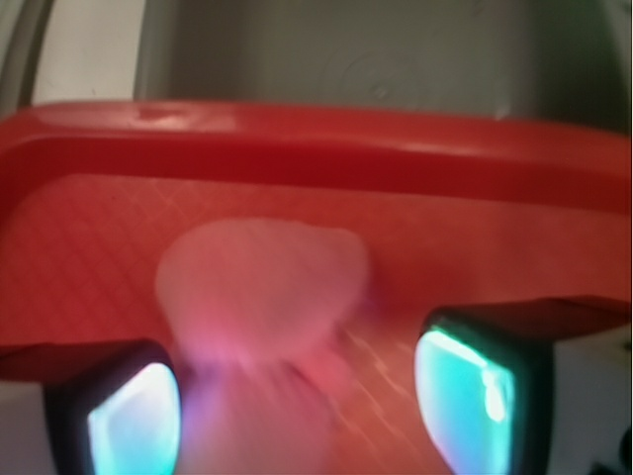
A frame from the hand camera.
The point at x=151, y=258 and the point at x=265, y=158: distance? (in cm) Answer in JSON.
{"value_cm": 4.3}

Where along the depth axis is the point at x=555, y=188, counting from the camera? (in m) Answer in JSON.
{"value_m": 0.078}

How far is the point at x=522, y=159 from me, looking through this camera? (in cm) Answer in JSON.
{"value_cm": 7.1}

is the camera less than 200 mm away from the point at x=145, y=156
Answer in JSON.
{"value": true}

